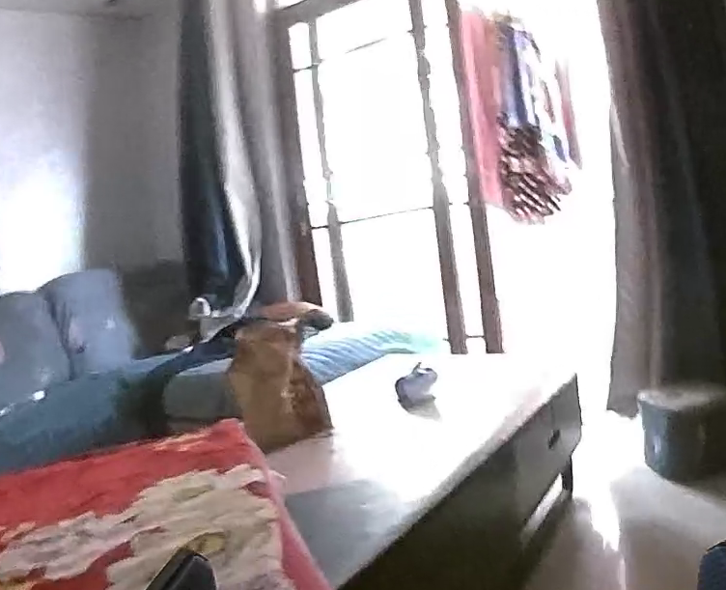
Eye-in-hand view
Q: Depth reading at point x=288, y=279, in metres?
A: About 3.08 meters
Q: So how far is point x=52, y=47 from point x=392, y=436, in metres?
A: About 3.35 meters
Q: What's the range from the camera to point x=519, y=342, in metres?
A: About 2.71 meters
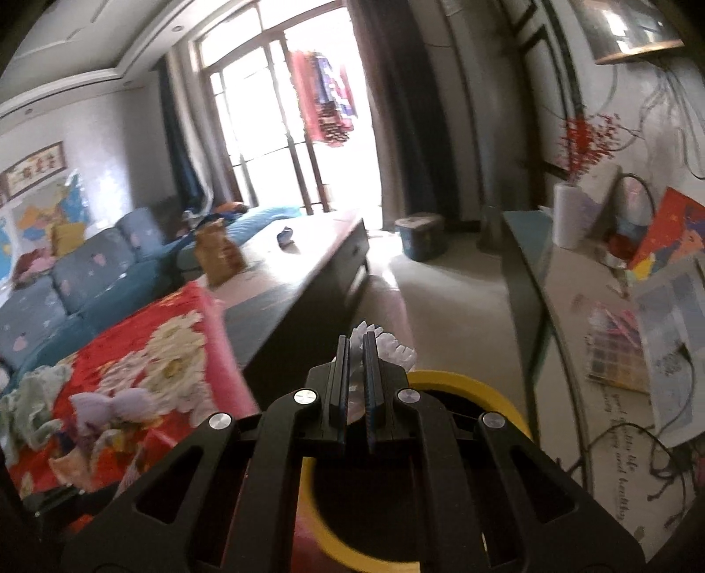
Q: Depth reading at point x=349, y=310, in metres?
A: About 1.30 meters
Q: So how far is point x=324, y=73 from point x=217, y=422, in metres?
A: About 2.91 meters
Q: What's the range from the camera to point x=425, y=110, in metres?
A: About 1.51 meters
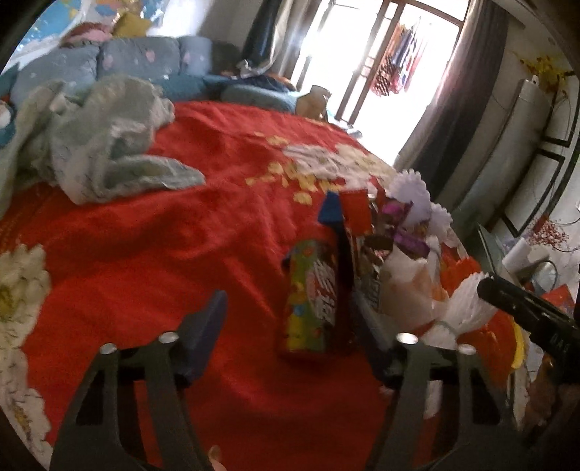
Q: Depth reading at point x=418, y=272, in metres?
A: About 0.12 meters
Q: So how far is point x=381, y=122 from point x=351, y=88, in metres?
A: About 0.69 meters
Q: What's the range from the camera to point x=215, y=103, in metres?
A: About 0.49 meters
